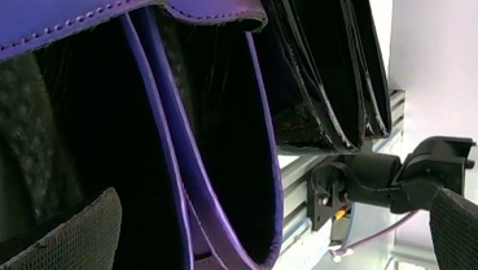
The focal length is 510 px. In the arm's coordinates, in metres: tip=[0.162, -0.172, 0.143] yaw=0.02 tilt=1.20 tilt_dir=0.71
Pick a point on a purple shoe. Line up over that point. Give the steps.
Purple shoe: pixel (198, 46)
Where the gripper would land: (43, 154)
Offset right in the image ≈ 0.094 m
Offset up in the image ≈ 0.034 m
Image right, in the arm's axes = (cos(yaw), sin(yaw)) = (cos(0.02), sin(0.02)) = (1.000, 0.020)
Image up, in the arm's axes = (-sin(yaw), cos(yaw)) = (-0.020, 1.000)
Move = offset right × image right + offset up × image up = 0.094 × (1.000, 0.020) + 0.034 × (-0.020, 1.000) = (0.093, 0.036) m
Goal = tip + move = (0.162, -0.172) + (0.093, 0.036) = (0.255, -0.136) m
Length of the move = √(0.093² + 0.036²) = 0.100 m
Lined up before the move (within 0.02 m)? 0.100 ≥ 0.02, so no
